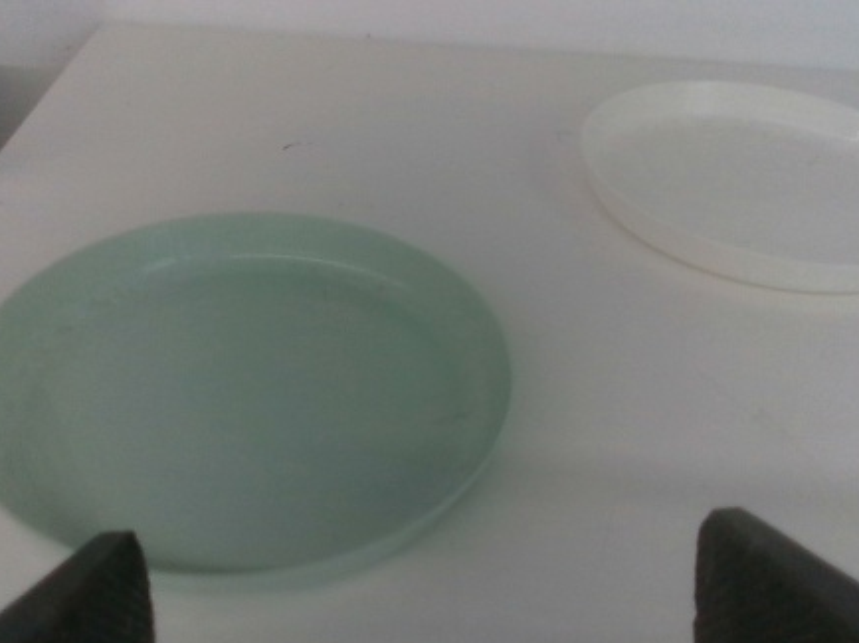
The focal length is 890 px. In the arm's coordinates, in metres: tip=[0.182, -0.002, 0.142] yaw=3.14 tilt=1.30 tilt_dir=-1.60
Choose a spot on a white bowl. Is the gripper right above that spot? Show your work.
White bowl: pixel (778, 183)
Where the gripper would land: below the picture
Error right in the picture ≈ 0.203 m
Error up in the picture ≈ 0.343 m
Picture right, in the arm's axes = (cos(yaw), sin(yaw)) = (cos(3.14), sin(3.14)) = (-1.000, 0.002)
Picture up, in the arm's axes = (-sin(yaw), cos(yaw)) = (-0.002, -1.000)
Move = error right * picture right + error up * picture up = 0.203 * (-1.000, 0.002) + 0.343 * (-0.002, -1.000) = (-0.204, -0.343) m
Target = tip + move = (0.182, -0.002) + (-0.204, -0.343) = (-0.022, -0.345) m
Distance to move = sqrt((-0.204)^2 + (-0.343)^2) = 0.399 m
Lined up (within 0.02 m)? 0.399 >= 0.02, so no
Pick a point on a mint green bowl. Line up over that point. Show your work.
Mint green bowl: pixel (232, 388)
Where the gripper would land: below the picture
Error right in the picture ≈ -0.055 m
Error up in the picture ≈ 0.174 m
Picture right, in the arm's axes = (cos(yaw), sin(yaw)) = (cos(3.14), sin(3.14)) = (-1.000, 0.002)
Picture up, in the arm's axes = (-sin(yaw), cos(yaw)) = (-0.002, -1.000)
Move = error right * picture right + error up * picture up = -0.055 * (-1.000, 0.002) + 0.174 * (-0.002, -1.000) = (0.055, -0.174) m
Target = tip + move = (0.182, -0.002) + (0.055, -0.174) = (0.237, -0.176) m
Distance to move = sqrt(0.055^2 + (-0.174)^2) = 0.182 m
Lined up before moving (within 0.02 m)? 0.182 >= 0.02, so no
